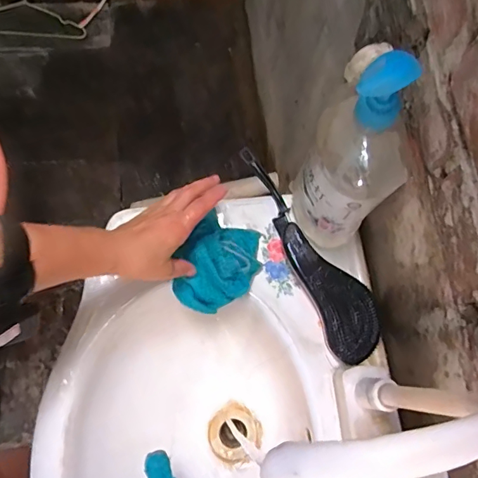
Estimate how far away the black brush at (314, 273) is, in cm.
55.1
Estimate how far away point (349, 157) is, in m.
0.409
